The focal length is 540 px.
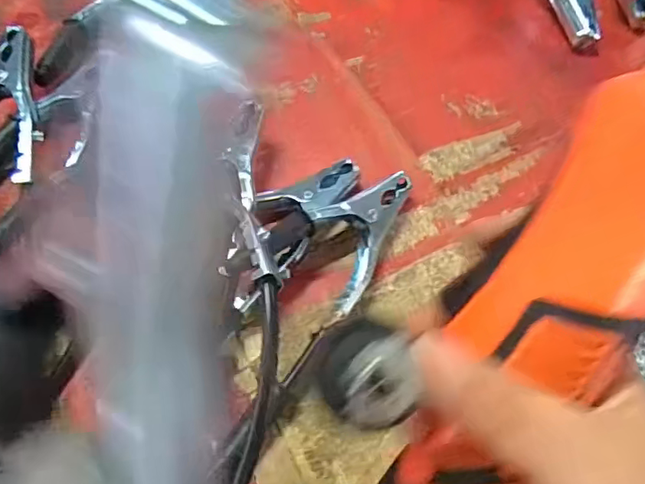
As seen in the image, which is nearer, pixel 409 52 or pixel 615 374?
pixel 615 374

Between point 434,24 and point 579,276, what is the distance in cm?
40.0

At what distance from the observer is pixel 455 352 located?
0.481 feet

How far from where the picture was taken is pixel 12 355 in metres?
0.328

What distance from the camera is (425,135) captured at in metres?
0.433

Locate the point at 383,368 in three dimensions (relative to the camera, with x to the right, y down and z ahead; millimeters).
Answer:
(16, 33, 138)

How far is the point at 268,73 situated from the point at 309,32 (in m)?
0.060

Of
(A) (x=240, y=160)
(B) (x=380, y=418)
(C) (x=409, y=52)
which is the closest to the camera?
(B) (x=380, y=418)

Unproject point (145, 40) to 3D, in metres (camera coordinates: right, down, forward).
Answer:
(-0.147, -0.167, 0.444)

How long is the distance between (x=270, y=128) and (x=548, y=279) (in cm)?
31.3

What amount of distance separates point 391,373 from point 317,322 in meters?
0.221

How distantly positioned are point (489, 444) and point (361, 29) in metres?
0.419

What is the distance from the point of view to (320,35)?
1.564ft

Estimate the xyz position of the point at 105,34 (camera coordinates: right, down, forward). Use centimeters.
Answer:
(-18.1, -17.3, 44.7)

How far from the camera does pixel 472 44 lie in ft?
1.583

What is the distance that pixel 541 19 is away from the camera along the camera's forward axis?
1.595 feet

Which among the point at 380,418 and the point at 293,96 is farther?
the point at 293,96

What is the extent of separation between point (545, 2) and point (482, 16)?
56mm

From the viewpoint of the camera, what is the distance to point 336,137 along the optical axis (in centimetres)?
43.1

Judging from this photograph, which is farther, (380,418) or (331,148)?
(331,148)

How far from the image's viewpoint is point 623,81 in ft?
0.467

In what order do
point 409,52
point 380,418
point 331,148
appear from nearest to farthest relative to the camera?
1. point 380,418
2. point 331,148
3. point 409,52

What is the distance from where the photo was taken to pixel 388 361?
0.139 meters
